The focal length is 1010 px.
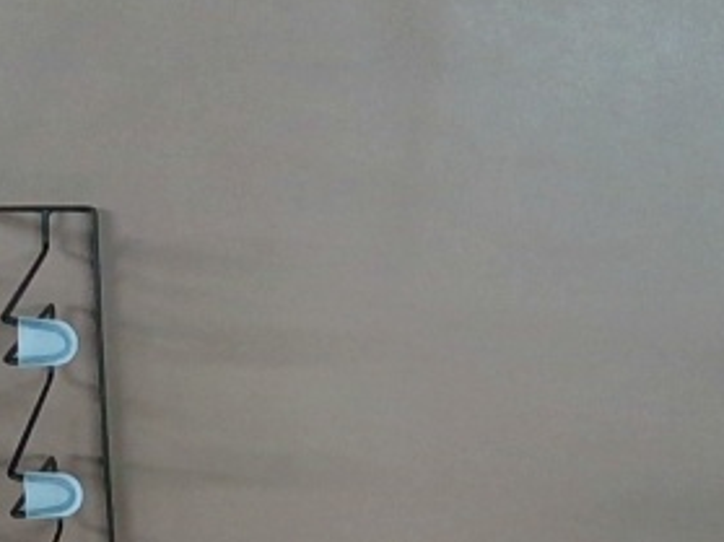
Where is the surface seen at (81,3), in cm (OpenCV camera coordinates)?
(-14.7, -13.9, 53.2)

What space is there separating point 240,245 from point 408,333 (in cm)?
10.7

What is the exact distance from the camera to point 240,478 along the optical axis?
1.880ft

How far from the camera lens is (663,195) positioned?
0.586 m

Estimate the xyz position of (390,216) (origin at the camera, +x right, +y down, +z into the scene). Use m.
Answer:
(0.014, -0.028, 0.567)

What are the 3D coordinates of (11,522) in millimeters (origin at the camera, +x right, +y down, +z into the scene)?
(-205, 147, 558)

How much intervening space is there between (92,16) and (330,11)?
0.125 meters

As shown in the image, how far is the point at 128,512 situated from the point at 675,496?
0.322 meters

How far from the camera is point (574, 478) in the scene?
0.599 metres

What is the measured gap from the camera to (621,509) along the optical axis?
605 millimetres

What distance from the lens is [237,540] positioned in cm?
57.7

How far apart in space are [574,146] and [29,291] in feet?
1.009

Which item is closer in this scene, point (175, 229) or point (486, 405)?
point (175, 229)

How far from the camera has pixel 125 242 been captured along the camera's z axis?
549mm

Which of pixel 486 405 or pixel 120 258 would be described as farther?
pixel 486 405

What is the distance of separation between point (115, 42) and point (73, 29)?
0.023 metres

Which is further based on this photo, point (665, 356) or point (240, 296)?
point (665, 356)

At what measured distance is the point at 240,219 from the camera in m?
0.556

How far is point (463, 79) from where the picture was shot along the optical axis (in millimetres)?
564

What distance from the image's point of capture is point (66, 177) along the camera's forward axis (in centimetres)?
54.1

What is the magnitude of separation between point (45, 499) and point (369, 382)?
0.701ft
